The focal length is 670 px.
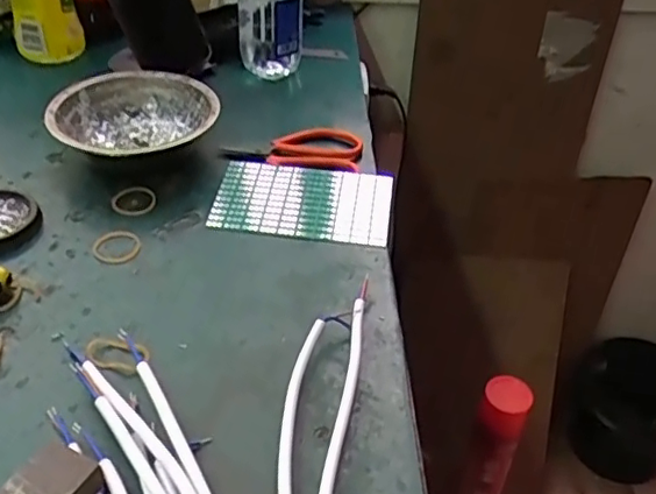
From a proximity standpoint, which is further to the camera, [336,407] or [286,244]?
[286,244]

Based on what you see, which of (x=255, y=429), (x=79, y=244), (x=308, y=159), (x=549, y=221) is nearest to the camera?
(x=255, y=429)

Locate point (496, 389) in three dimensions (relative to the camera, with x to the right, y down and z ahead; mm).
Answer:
(212, 180, 842)

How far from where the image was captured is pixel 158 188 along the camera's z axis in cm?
49.8

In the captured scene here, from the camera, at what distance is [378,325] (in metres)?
0.405

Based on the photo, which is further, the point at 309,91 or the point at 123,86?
the point at 309,91

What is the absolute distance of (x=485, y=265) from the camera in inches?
36.95

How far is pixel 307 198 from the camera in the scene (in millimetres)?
491

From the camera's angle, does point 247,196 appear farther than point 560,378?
No

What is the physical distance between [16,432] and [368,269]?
226mm

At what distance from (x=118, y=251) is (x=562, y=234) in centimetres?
63.2

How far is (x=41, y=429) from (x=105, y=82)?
309 millimetres

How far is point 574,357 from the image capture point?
1049 mm

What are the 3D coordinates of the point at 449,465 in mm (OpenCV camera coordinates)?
(188, 337, 1030)

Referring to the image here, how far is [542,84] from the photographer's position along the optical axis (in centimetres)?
74.0

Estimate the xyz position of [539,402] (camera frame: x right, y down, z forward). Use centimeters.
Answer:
(32.1, 23.6, 101.5)

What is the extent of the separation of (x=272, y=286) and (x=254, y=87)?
0.893 feet

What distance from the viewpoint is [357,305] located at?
1.324ft

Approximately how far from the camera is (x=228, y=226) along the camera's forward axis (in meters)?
0.474

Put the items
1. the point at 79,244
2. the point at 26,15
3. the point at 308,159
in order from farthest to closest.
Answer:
the point at 26,15, the point at 308,159, the point at 79,244

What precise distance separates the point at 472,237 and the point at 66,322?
63.3 cm

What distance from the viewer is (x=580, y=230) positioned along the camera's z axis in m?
0.881

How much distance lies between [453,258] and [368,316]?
0.558m
